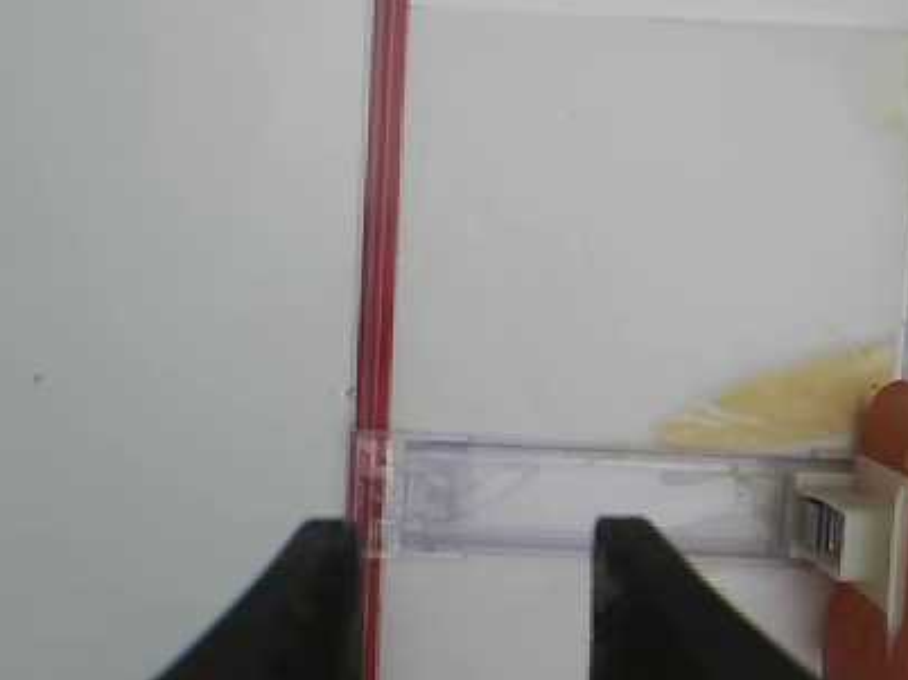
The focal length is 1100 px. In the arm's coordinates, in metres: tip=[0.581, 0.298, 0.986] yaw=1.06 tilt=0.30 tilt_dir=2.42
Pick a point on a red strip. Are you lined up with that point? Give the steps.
Red strip: pixel (380, 215)
Spot straight below the gripper: (421, 376)
Gap right in the picture ~ -0.012 m
Gap up in the picture ~ 0.048 m
Picture right, in the arm's axes = (cos(yaw), sin(yaw)) = (cos(1.06), sin(1.06)) = (0.489, 0.872)
Picture up, in the arm's axes = (-sin(yaw), cos(yaw)) = (-0.872, 0.489)
Move = gap right * picture right + gap up * picture up = -0.012 * (0.489, 0.872) + 0.048 * (-0.872, 0.489) = (-0.048, 0.013) m
Target = tip + move = (0.581, 0.298) + (-0.048, 0.013) = (0.533, 0.311) m
Length of the move = sqrt((-0.048)**2 + 0.013**2) = 0.050 m
Lined up (within 0.02 m)? 0.050 >= 0.02, so no
